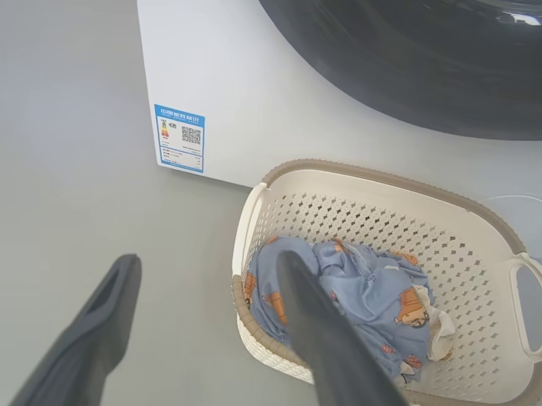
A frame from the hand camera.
> What is the distance between the camera and point [337, 128]?
a. 79 centimetres
b. 40 centimetres
b
> closer one? point [75, 302] / point [392, 228]
a. point [392, 228]
b. point [75, 302]
b
> Tell me the distance from the viewpoint to point [119, 33].
a. 67 centimetres
b. 106 centimetres
c. 167 centimetres
a
> Which sits further from the lens, point [256, 45] or point [68, 197]?
a. point [68, 197]
b. point [256, 45]
a
> How far from point [256, 45] is point [150, 363]?
a. 20 centimetres
b. 11 centimetres
c. 6 centimetres
d. 35 centimetres
d
